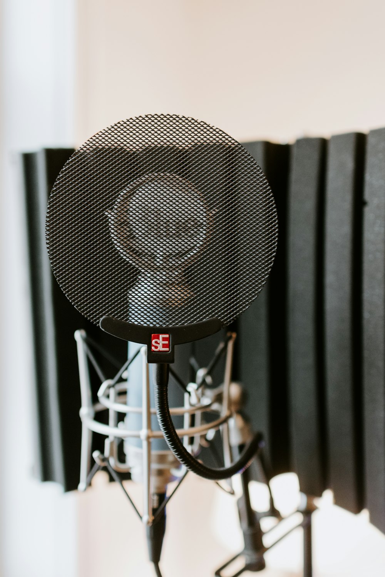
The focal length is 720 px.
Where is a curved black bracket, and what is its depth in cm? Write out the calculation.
Location: (160, 336)
Endpoints: (100, 327), (219, 330)
Apparent size = √((219 − 100)² + (330 − 327)²) = 119 px
Physical size ≈ 7.4 cm
Distance from the camera = focal length × physical size / apparent size = 720 × 7.4 / 119 = 44.8 cm
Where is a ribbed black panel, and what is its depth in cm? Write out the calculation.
Location: (345, 316)
Endpoints: (342, 137), (348, 509)
Apparent size = √((348 − 342)² + (509 − 137)²) = 372 px
Physical size ≈ 33.0 cm
Distance from the camera = focal length × physical size / apparent size = 720 × 33.0 / 372 = 63.9 cm
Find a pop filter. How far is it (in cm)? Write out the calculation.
Location: (161, 241)
Endpoints: (144, 117), (202, 475)
Apparent size = √((202 − 144)² + (475 − 117)²) = 363 px
Physical size ≈ 23.1 cm
Distance from the camera = focal length × physical size / apparent size = 720 × 23.1 / 363 = 45.8 cm
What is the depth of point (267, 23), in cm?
84.3
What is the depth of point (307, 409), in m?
0.670
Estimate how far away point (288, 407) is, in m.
0.707
